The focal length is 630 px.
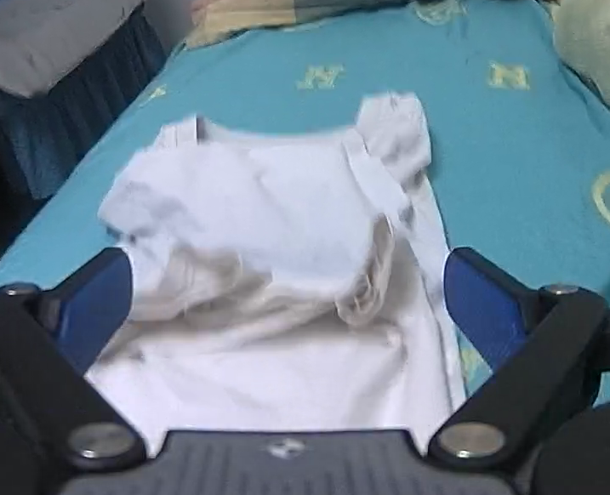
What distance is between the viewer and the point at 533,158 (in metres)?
0.47

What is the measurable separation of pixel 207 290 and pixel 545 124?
1.092ft

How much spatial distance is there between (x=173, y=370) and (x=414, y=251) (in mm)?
157

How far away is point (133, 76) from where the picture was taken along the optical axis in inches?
45.15

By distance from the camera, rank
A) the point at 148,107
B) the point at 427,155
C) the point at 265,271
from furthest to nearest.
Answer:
the point at 148,107 > the point at 427,155 > the point at 265,271

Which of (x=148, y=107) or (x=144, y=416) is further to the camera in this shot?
(x=148, y=107)

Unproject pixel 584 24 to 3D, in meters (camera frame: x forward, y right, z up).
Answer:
(0.483, 0.245, 0.182)

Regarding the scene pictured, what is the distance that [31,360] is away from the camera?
7.5 centimetres

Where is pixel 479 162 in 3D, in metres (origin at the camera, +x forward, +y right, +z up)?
(0.482, 0.137, 0.063)

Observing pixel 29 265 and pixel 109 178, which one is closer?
pixel 29 265

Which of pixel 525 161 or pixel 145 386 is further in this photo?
pixel 525 161

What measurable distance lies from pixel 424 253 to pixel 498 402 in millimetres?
312

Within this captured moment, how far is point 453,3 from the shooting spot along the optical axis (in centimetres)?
74.0

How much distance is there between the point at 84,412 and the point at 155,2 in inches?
56.64

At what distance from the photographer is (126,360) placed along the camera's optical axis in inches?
14.21

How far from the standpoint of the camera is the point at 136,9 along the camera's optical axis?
40.87 inches

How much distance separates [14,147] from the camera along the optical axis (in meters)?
0.95

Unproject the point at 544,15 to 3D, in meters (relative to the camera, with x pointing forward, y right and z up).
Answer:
(0.671, 0.287, 0.262)

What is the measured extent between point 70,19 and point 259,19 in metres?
0.39

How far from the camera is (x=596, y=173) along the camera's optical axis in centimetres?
44.6

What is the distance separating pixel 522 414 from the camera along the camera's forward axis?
6.7 cm

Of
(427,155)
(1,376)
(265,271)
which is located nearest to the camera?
(1,376)

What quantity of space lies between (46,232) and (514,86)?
1.487 ft
